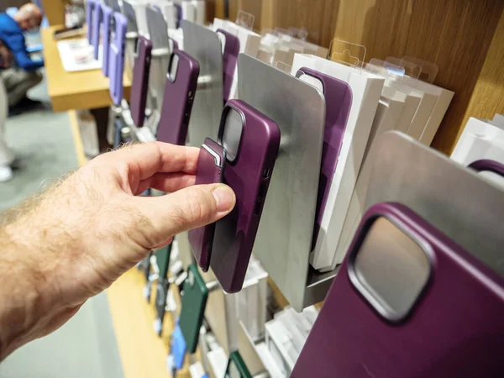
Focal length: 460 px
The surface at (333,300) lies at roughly 12.7 inches from the camera.
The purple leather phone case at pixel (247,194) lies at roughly 15.2 inches from the camera.
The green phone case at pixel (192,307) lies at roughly 27.8 inches from the camera.
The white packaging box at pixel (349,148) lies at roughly 14.2 inches from the camera.
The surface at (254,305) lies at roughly 25.2 inches from the camera.
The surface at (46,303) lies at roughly 14.6 inches from the camera.
